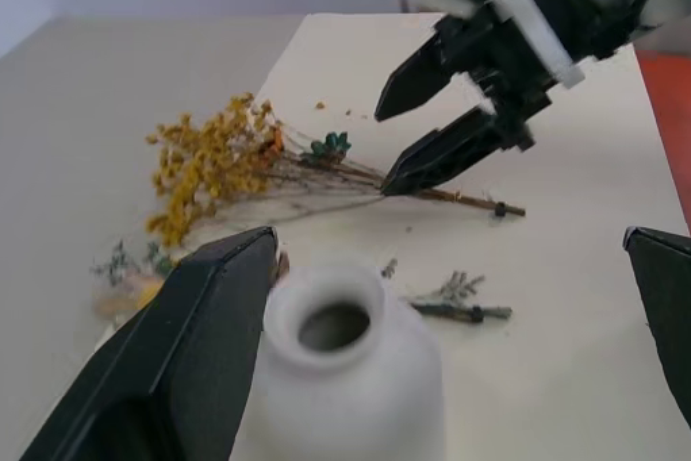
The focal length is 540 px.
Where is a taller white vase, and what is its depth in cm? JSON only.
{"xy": [348, 377], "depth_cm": 19.2}
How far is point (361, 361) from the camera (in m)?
0.192
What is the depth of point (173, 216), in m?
0.390
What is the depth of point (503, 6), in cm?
25.7
